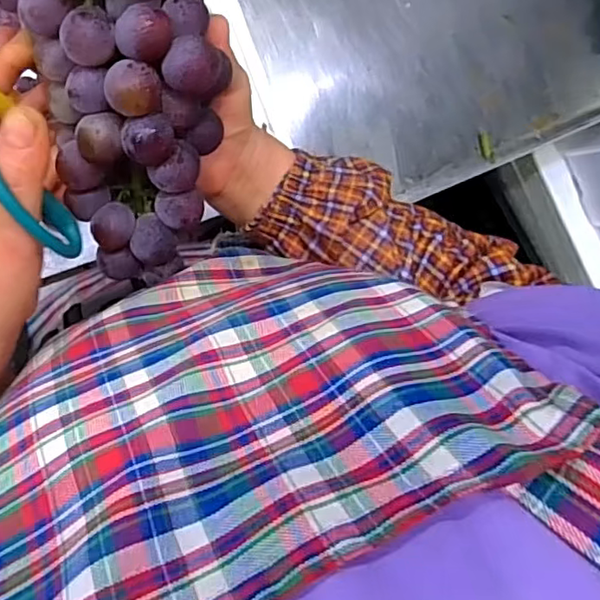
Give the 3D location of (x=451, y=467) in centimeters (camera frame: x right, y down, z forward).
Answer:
(4.4, 5.0, 21.3)

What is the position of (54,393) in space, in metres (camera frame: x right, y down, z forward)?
(-0.109, 0.040, 0.247)

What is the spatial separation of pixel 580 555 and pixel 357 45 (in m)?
0.482

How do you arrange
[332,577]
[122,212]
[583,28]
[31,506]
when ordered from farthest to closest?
[583,28], [122,212], [31,506], [332,577]

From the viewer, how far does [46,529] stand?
0.684 feet

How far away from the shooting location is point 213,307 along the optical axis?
288 millimetres

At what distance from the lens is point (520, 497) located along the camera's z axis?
0.699 feet

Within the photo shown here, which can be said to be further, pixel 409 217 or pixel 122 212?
pixel 409 217

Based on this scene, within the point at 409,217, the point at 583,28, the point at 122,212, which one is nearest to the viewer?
the point at 122,212

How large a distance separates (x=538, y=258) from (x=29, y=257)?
790 mm

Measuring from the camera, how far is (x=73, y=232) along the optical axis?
0.247 metres

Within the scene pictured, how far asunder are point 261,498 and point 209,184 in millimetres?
202

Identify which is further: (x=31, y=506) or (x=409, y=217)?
(x=409, y=217)

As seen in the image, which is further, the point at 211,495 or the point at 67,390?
the point at 67,390

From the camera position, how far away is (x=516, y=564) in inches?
7.75

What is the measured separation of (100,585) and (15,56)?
0.231 meters

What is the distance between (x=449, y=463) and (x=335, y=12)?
47.5 cm

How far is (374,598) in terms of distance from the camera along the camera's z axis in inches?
7.44

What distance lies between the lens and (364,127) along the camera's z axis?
0.566 m

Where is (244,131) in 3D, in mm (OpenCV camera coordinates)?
(-35, -106, 343)

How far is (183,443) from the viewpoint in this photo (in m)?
0.228

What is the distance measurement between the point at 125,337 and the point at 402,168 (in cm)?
38.3

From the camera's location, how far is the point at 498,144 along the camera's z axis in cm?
60.7
